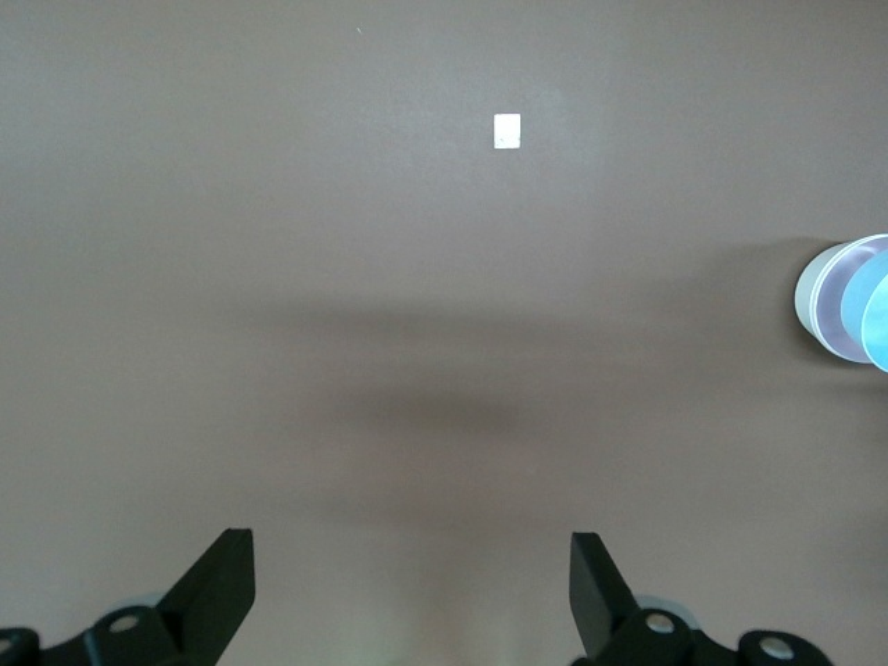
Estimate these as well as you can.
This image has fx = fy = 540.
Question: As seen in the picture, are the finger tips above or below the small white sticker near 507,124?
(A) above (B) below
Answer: B

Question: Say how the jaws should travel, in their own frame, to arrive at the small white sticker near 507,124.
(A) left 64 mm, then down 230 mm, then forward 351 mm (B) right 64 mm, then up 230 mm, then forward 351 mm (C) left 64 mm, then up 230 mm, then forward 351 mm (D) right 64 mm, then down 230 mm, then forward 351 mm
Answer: B

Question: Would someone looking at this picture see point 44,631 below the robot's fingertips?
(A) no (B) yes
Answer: B

